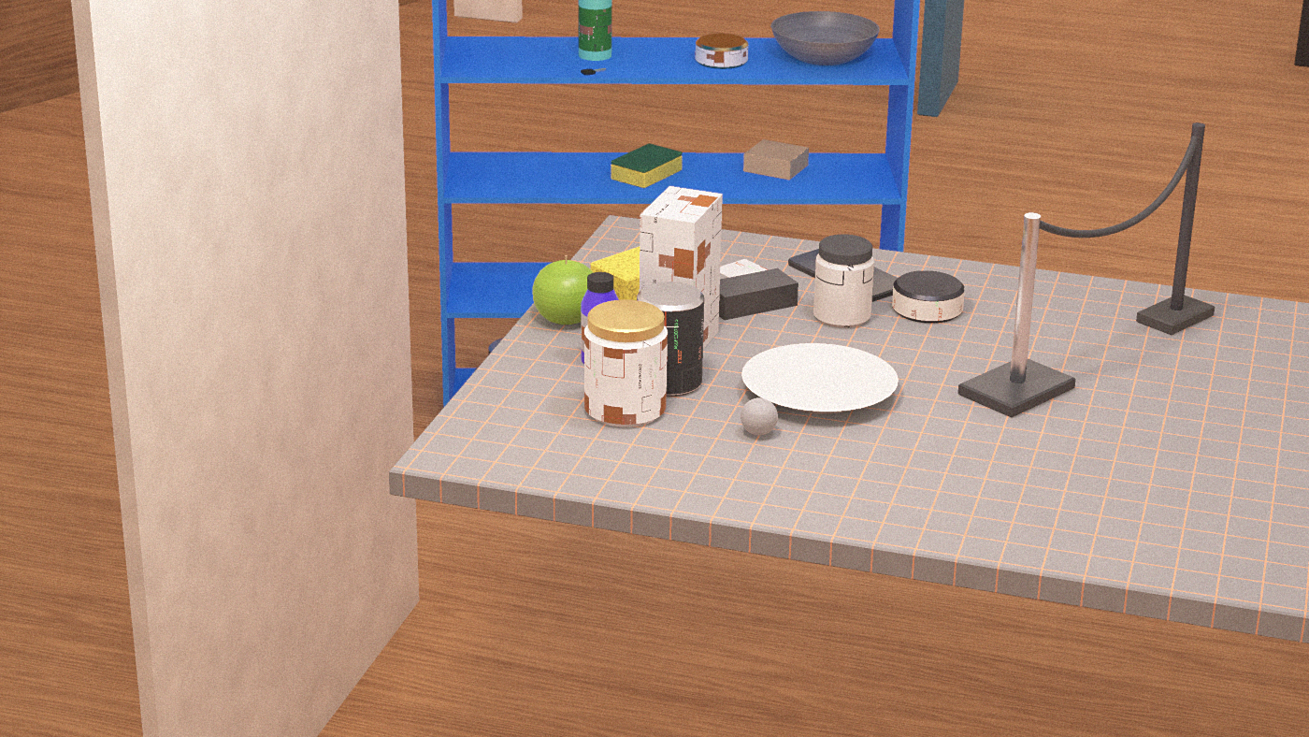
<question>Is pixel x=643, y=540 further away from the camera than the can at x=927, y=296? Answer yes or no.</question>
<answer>Yes.</answer>
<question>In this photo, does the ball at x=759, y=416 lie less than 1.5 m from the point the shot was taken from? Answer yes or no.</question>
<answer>No.</answer>
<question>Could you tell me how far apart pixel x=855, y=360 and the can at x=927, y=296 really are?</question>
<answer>About 0.17 m, straight-line.</answer>
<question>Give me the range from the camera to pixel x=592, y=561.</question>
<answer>Around 3.52 m.</answer>
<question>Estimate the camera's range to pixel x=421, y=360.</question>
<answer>The depth is 4.14 m.</answer>
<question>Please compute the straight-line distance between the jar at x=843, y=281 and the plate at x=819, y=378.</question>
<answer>Just about 0.16 m.</answer>
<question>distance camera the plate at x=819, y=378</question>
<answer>Its depth is about 2.60 m.</answer>
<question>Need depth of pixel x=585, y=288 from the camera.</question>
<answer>2.69 m or so.</answer>
